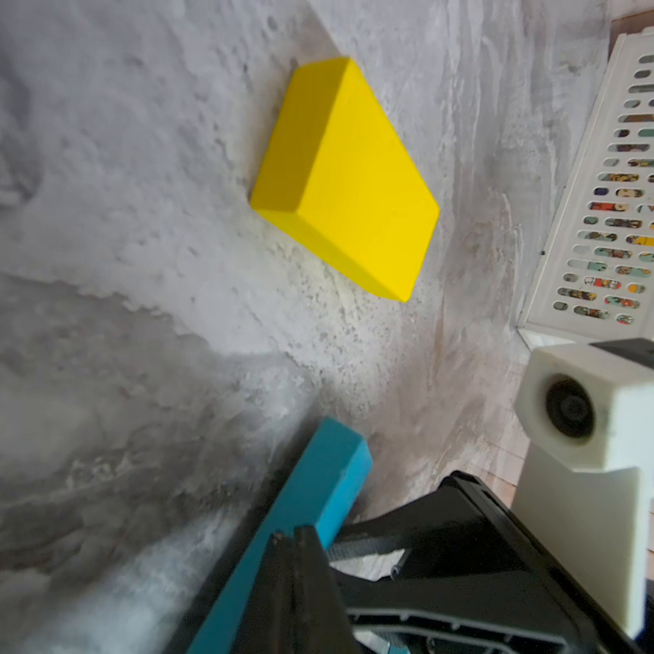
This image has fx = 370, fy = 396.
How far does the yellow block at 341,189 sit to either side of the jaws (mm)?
10 mm to the right
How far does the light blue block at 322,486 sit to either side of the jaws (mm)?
9 mm to the right
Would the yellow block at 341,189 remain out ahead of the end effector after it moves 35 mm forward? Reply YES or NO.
NO
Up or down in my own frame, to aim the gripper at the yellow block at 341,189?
up
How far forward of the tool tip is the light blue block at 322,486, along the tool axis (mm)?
15 mm
